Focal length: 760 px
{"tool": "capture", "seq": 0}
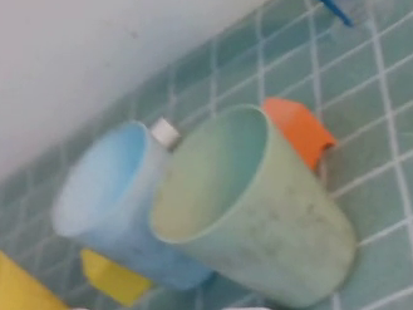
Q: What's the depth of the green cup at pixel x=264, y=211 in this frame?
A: 344 millimeters
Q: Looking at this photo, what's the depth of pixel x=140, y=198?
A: 427 millimeters
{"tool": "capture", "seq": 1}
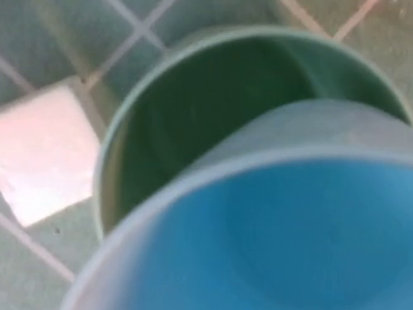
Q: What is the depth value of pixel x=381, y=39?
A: 275 millimeters
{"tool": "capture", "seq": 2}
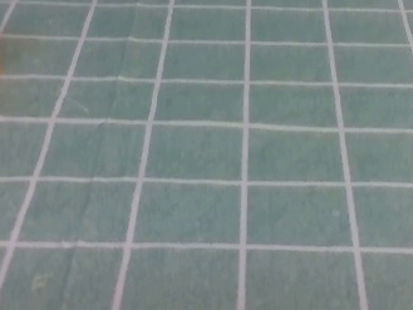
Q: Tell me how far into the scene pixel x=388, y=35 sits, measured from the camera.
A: 470 millimeters
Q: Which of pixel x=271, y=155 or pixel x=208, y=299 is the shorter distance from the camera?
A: Pixel x=208, y=299
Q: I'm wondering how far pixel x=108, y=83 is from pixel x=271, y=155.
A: 107 millimeters
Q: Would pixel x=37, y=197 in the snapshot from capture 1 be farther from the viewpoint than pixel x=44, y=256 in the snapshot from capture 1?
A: No
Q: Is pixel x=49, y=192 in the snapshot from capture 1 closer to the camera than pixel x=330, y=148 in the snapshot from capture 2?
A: Yes
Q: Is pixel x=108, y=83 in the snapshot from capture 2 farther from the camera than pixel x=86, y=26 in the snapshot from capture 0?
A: No
